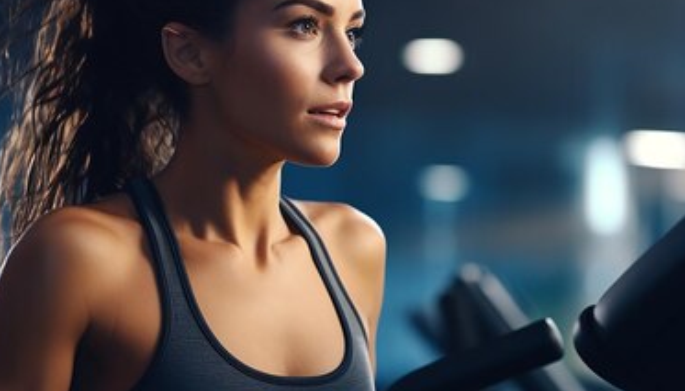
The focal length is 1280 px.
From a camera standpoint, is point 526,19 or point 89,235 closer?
point 89,235

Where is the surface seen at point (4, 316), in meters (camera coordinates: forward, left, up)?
(1.02, 0.27, -0.10)

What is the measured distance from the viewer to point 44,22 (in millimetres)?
1379

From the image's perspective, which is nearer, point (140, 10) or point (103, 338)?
point (103, 338)

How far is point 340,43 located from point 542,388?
1.70 m

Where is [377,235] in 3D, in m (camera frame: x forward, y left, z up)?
(1.40, -0.04, -0.04)

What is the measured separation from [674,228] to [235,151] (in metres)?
0.56

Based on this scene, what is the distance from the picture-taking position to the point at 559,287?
17.5 feet

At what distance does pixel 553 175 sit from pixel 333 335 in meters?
4.29

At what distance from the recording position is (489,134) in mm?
5500

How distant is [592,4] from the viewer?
5204 millimetres

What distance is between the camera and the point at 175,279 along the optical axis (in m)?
1.10

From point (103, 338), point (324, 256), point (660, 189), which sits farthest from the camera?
point (660, 189)

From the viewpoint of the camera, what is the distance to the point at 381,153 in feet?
18.0

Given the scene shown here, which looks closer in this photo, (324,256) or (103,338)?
(103,338)

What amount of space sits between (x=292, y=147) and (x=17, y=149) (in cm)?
41

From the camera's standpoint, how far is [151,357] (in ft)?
3.48

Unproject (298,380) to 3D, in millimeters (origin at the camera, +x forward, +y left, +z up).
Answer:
(1111, 38, -161)

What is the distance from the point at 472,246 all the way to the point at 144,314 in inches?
180

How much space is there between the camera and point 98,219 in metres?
1.11

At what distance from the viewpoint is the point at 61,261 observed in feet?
3.42

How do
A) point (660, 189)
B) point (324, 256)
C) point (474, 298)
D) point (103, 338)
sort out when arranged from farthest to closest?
1. point (660, 189)
2. point (474, 298)
3. point (324, 256)
4. point (103, 338)

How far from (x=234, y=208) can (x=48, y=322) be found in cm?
25
